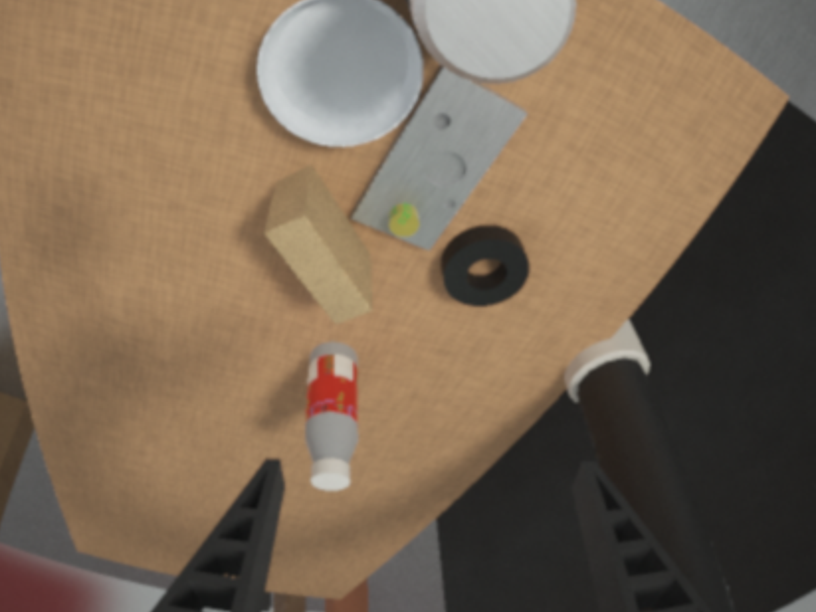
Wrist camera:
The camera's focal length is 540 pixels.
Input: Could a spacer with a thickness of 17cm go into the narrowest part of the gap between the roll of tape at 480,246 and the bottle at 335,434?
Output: No
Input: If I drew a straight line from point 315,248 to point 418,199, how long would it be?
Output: 9cm
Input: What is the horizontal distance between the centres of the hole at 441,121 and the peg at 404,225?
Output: 8cm
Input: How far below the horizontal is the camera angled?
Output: 46°
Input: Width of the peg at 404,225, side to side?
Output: 2cm
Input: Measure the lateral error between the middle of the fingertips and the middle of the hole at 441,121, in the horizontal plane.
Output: 4cm
